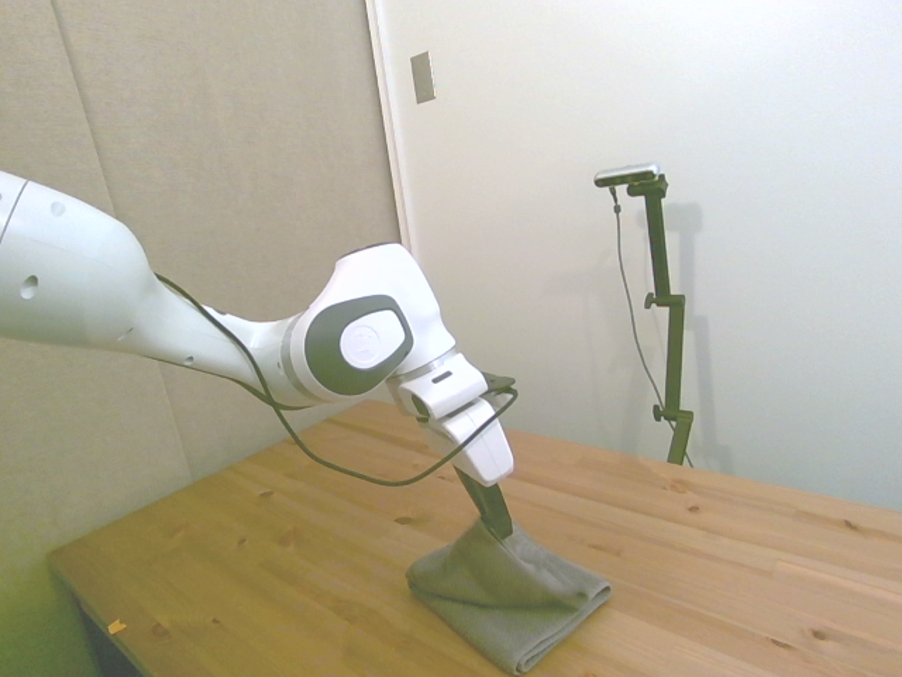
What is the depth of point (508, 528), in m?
0.627
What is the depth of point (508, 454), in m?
0.530
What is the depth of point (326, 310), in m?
0.496
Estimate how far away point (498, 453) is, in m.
0.527
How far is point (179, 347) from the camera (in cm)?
51.0
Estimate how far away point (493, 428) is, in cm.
52.8
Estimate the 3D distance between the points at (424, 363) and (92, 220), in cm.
30.2
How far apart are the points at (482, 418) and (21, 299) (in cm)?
36.3
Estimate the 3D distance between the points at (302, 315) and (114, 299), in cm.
16.0
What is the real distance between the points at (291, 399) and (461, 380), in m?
0.172
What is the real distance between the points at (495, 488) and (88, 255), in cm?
43.5
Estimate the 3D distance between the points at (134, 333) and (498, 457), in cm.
32.9
